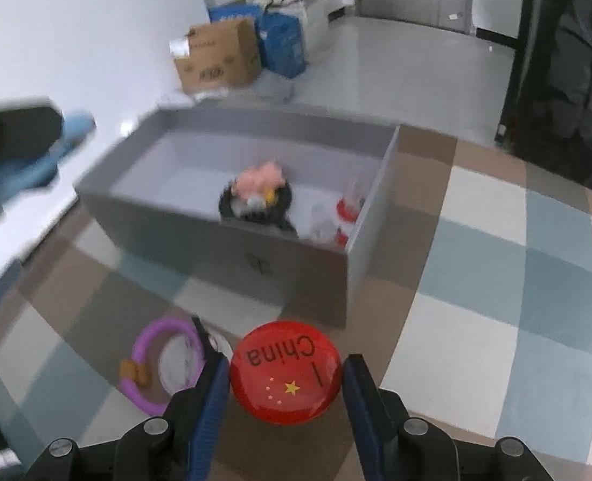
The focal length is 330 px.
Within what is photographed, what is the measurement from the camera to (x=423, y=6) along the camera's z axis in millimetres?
1738

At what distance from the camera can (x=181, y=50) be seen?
3.098ft

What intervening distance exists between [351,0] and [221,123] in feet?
8.05

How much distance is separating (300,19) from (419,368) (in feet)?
4.75

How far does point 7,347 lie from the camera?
0.17m

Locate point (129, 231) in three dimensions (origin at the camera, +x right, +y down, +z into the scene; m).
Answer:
(-0.102, -0.007, 0.187)

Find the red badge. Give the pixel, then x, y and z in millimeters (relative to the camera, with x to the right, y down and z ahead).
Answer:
(284, 373), at (-4, 47, 111)

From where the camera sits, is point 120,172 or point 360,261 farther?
point 120,172

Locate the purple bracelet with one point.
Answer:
(150, 366)

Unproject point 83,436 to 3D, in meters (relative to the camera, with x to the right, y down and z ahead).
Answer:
(-0.119, 0.106, 0.133)

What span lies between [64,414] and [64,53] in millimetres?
1014

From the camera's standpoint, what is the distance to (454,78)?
123.8 centimetres

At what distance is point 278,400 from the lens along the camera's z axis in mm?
104

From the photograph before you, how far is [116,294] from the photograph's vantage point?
0.20 meters

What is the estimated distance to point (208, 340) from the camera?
15.1cm

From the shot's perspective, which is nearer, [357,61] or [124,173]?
[124,173]

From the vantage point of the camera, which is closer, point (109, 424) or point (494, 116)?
point (109, 424)

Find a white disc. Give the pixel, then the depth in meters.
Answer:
[182, 360], 0.158 meters

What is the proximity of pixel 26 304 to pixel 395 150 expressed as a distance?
28.6cm

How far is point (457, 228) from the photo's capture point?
19.6 cm
